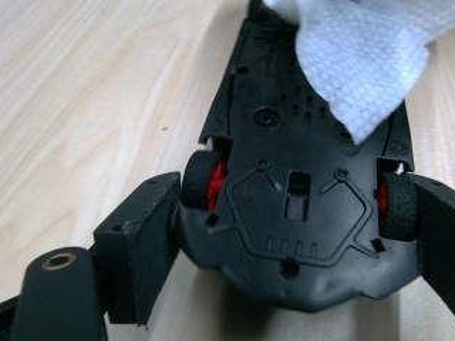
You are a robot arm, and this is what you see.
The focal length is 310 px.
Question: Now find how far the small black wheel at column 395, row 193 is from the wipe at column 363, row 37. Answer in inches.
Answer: 2.1 inches

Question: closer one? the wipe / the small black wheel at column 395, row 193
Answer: The small black wheel

